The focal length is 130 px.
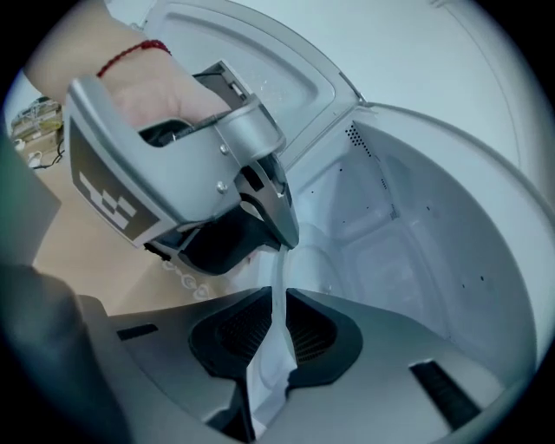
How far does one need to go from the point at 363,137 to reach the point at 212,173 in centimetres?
18.7

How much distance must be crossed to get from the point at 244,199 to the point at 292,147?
0.109m

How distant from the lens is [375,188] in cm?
21.1

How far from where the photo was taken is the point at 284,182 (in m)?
0.126

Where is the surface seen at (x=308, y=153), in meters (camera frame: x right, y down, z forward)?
(0.042, -0.098, 0.169)

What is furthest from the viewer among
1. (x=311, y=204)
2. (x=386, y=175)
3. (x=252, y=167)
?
(x=311, y=204)

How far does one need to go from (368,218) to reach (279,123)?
278mm

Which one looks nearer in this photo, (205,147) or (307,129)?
(205,147)

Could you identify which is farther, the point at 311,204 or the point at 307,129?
the point at 311,204

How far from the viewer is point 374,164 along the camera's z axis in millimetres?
167

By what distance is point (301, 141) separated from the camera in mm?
161

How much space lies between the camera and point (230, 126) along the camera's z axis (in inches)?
2.71

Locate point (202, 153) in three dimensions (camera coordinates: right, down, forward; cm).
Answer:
(-4.2, -3.9, 6.2)

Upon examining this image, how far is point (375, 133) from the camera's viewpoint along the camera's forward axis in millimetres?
100

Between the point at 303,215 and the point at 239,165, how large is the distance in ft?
0.635

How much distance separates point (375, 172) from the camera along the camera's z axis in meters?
0.179

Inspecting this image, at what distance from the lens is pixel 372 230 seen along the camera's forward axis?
0.291 meters

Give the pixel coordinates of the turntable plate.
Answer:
(270, 372)
